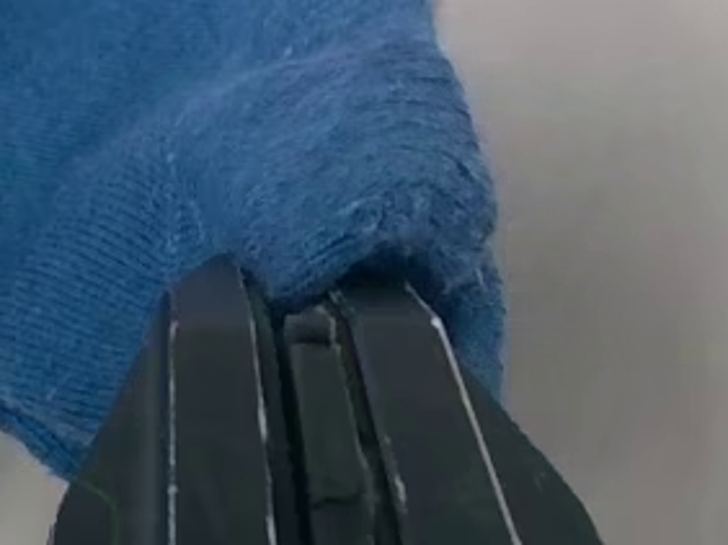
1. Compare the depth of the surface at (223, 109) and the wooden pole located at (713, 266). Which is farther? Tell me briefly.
This photo doesn't show any wooden pole.
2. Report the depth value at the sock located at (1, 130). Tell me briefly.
Close to 141 mm.
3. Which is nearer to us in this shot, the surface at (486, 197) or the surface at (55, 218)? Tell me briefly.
Should be the surface at (486, 197).
